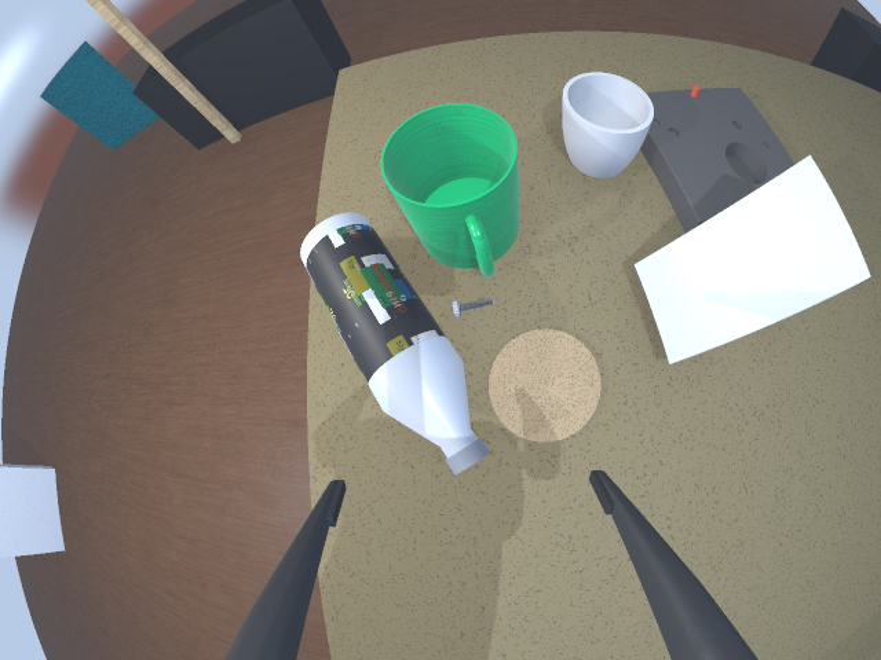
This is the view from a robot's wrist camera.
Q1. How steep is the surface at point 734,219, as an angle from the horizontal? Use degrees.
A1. 50 deg

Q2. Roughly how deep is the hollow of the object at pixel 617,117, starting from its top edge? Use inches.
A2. 2.9 in

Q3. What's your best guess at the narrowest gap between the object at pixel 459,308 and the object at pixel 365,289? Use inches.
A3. 0.8 in

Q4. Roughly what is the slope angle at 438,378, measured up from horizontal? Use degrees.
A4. 40 deg

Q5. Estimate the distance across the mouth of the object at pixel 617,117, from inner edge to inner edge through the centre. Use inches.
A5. 2.9 in

